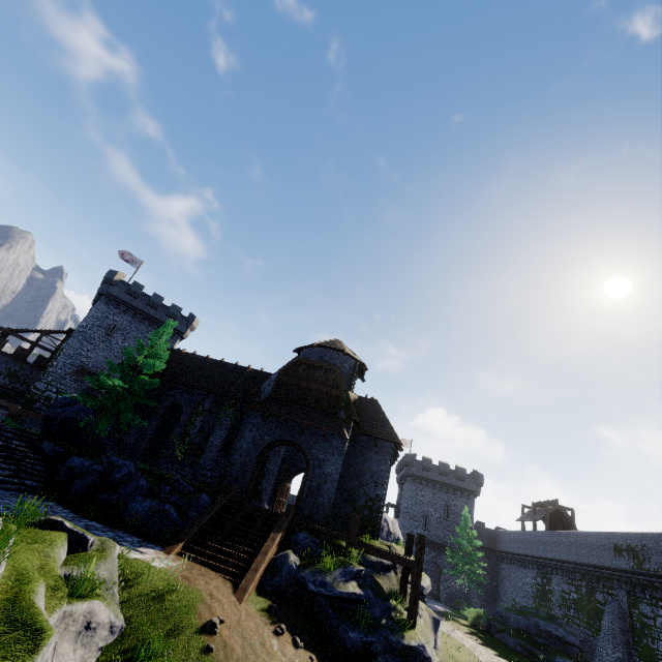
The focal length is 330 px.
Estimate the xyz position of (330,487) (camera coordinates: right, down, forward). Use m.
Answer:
(-0.03, 8.55, 18.06)

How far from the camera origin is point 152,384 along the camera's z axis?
73.8 feet

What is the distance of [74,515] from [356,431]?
44.8ft

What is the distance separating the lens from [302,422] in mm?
19531

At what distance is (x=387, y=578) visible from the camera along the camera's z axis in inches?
646

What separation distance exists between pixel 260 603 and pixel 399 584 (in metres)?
8.88

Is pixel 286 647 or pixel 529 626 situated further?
pixel 529 626

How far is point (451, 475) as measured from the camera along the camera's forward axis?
49969 mm

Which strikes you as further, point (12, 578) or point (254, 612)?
point (254, 612)

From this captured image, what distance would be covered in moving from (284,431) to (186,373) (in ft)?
34.1

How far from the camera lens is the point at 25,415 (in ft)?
99.4

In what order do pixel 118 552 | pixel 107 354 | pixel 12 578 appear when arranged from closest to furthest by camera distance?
pixel 12 578
pixel 118 552
pixel 107 354

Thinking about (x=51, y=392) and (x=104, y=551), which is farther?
(x=51, y=392)

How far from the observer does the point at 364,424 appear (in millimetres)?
22719

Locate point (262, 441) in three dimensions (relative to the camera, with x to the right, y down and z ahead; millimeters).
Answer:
(-4059, 6500, 19531)

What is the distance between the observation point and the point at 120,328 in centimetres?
3919

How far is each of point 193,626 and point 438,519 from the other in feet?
156

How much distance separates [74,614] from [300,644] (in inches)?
265

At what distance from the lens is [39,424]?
3259cm

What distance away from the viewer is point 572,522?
37.8m

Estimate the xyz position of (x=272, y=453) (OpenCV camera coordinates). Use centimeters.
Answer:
(-477, 1001, 2703)

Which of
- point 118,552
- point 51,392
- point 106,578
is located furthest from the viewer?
point 51,392

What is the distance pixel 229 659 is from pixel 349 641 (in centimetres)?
508
